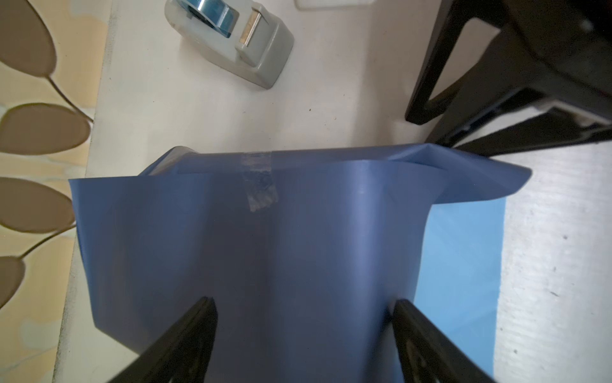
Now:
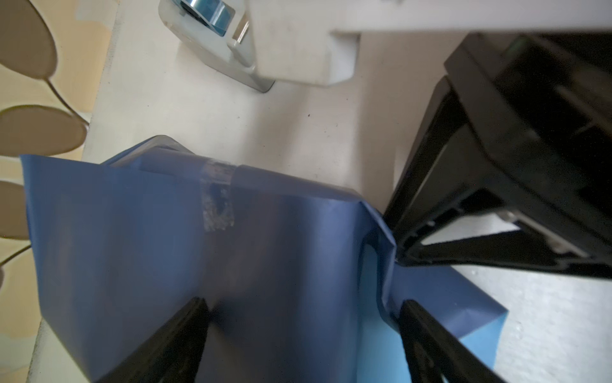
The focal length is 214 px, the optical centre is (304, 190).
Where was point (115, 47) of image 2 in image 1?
[114, 43]
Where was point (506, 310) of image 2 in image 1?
moved
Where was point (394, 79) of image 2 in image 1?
[385, 76]
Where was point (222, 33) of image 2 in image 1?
[227, 35]
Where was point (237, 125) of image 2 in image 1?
[243, 119]
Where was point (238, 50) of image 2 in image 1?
[245, 52]
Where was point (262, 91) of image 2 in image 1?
[265, 87]
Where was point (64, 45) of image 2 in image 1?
[62, 42]
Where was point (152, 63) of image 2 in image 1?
[154, 60]
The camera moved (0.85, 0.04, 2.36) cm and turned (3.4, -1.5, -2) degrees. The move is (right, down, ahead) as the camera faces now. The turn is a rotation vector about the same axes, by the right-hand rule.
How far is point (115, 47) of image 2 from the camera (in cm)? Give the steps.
Match in image 1: (114, 43)
Lens distortion: small, but non-square pixels can throw off triangulation
Depth ≈ 30.7 cm
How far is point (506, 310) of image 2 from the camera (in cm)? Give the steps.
Match in image 1: it moved, so can't triangulate
Depth ≈ 11.1 cm
